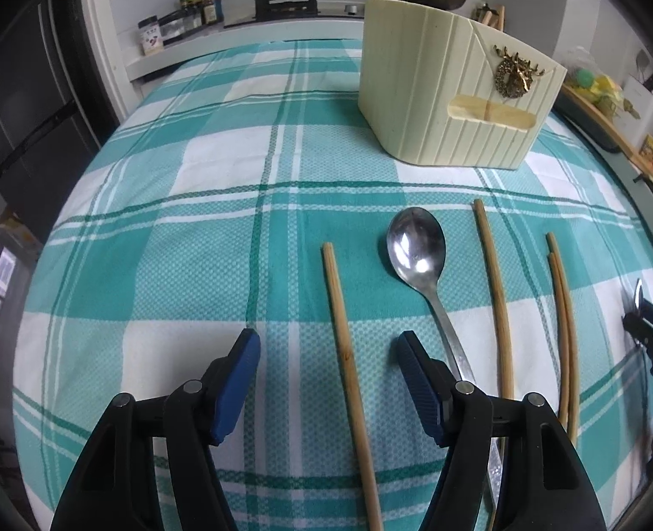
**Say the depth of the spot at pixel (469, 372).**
0.106 metres.

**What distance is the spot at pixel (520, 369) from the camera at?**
0.104 metres.

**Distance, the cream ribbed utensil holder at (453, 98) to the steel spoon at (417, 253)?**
0.109 metres.

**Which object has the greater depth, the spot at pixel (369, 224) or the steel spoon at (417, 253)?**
The spot at pixel (369, 224).

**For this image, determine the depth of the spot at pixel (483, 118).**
0.144 metres.

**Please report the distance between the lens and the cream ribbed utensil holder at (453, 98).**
0.131 metres.

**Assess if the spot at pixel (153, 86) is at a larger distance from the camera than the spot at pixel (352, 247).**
Yes.

